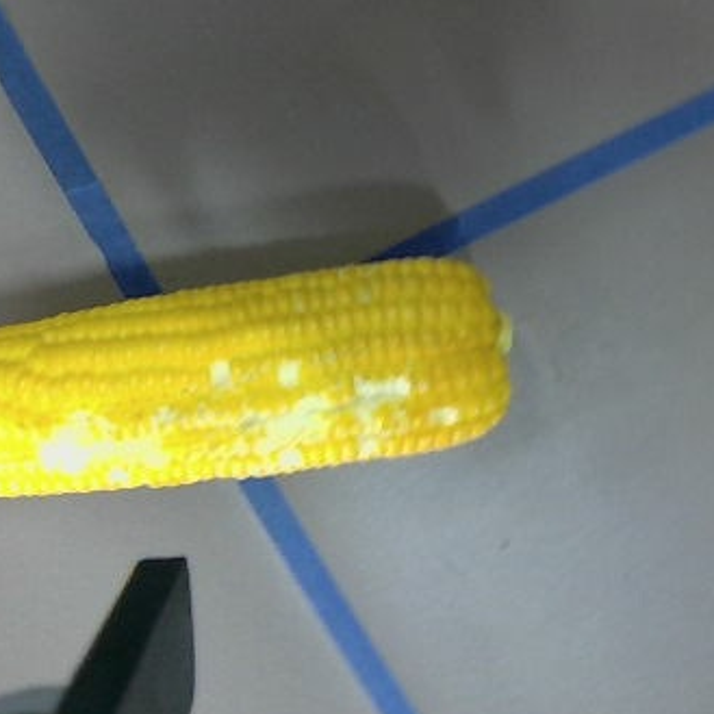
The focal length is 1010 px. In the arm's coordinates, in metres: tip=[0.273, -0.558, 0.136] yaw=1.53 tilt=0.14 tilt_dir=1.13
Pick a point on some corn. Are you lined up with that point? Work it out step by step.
Corn: at (315, 370)
Spot straight below the gripper: (417, 385)
Gap right in the image ≈ -0.025 m
Gap up in the image ≈ 0.006 m
Image right, in the arm's axes = (cos(yaw), sin(yaw)) = (cos(1.53), sin(1.53)) = (0.041, 0.999)
Image up, in the arm's axes = (-sin(yaw), cos(yaw)) = (-0.999, 0.041)
Move = gap right · image right + gap up · image up = -0.025 · (0.041, 0.999) + 0.006 · (-0.999, 0.041) = (-0.007, -0.025) m
Goal = tip + move = (0.273, -0.558) + (-0.007, -0.025) = (0.266, -0.583) m
Distance to move = √((-0.007)² + (-0.025)²) = 0.026 m
Lined up (within 0.02 m)? 0.026 ≥ 0.02, so no
